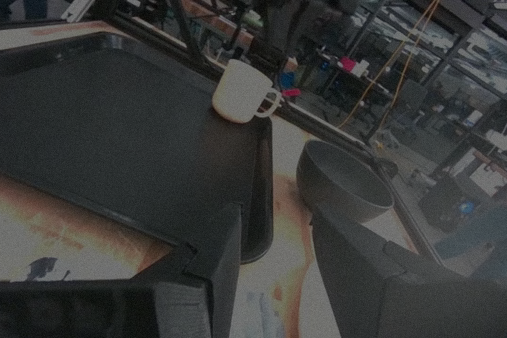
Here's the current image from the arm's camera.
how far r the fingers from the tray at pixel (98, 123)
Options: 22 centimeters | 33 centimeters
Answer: 33 centimeters
